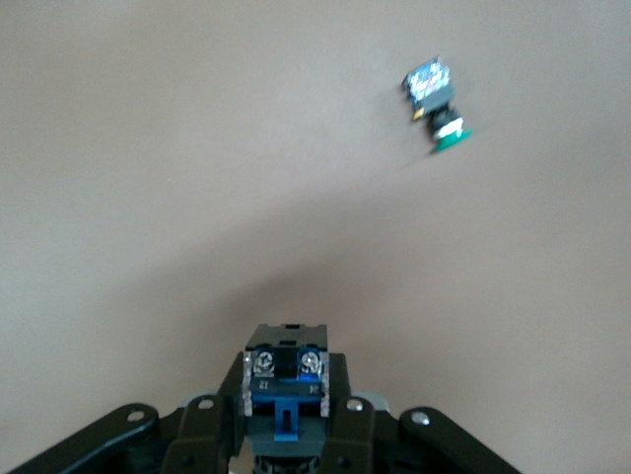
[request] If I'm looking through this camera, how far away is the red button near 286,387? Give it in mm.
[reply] about 130 millimetres
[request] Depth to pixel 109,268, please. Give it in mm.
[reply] about 409 millimetres
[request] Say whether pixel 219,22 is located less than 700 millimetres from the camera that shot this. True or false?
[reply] true
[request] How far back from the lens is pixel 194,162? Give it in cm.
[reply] about 38.9 centimetres
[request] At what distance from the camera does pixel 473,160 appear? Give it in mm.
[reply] about 387 millimetres
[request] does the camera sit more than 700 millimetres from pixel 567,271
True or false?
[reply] false
